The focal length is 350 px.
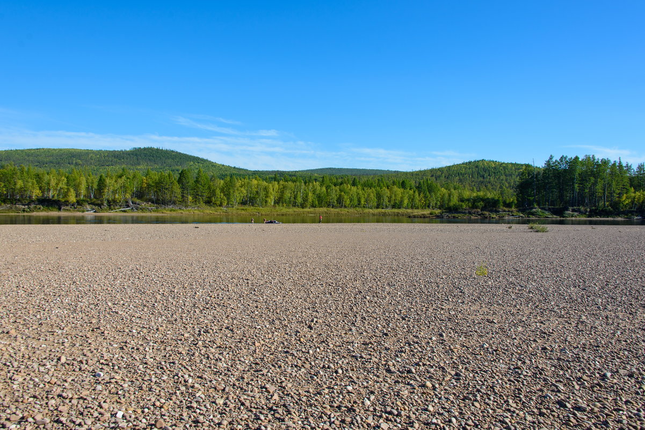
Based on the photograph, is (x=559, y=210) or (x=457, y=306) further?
(x=559, y=210)

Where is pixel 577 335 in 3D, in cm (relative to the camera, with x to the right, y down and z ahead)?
(532, 252, 729)

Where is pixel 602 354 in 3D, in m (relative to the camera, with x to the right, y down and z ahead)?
(5.14, 2.55, 6.41)

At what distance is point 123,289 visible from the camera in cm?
1039

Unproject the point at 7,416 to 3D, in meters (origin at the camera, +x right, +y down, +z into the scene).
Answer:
(-3.93, 2.52, 4.36)

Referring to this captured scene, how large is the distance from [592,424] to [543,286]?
25.9ft

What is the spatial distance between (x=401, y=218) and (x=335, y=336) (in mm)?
69776

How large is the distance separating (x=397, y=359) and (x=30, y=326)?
24.7 ft

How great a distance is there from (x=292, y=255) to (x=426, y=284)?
24.6ft

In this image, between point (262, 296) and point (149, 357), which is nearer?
point (149, 357)

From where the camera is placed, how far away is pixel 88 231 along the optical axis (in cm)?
3064

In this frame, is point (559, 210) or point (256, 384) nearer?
point (256, 384)

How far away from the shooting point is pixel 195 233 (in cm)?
3031

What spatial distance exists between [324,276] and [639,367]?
28.2ft

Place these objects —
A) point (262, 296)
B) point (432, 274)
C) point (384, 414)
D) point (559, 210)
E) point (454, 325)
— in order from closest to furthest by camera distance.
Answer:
point (384, 414)
point (454, 325)
point (262, 296)
point (432, 274)
point (559, 210)

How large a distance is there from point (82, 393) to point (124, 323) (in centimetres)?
292

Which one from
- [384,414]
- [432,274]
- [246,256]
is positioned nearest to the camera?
[384,414]

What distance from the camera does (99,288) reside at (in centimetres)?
1050

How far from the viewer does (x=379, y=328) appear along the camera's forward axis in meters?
7.70

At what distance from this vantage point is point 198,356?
6.14 metres

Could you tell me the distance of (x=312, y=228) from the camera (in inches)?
1526

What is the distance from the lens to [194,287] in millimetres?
10852

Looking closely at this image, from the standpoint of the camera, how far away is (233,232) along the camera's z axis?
3203 cm
